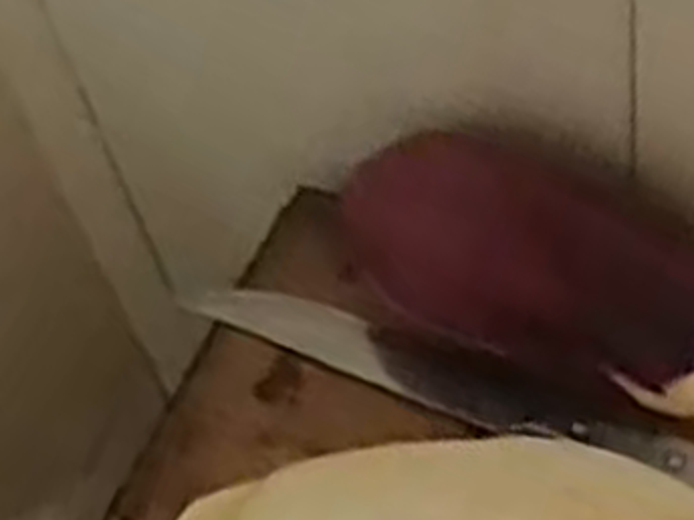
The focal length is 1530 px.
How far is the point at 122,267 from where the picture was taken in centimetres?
76.3

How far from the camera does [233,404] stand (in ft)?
1.87

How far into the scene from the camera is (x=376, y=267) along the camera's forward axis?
56.7 centimetres

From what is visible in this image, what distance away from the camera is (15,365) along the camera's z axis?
0.82m

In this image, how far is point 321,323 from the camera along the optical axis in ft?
2.00

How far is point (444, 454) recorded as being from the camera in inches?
19.18

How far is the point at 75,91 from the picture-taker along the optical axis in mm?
667

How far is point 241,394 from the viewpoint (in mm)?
572

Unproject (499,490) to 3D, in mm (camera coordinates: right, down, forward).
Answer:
(48, 73, 482)

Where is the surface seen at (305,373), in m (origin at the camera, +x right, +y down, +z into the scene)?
(-0.015, 0.043, 0.587)

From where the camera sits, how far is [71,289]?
854 mm
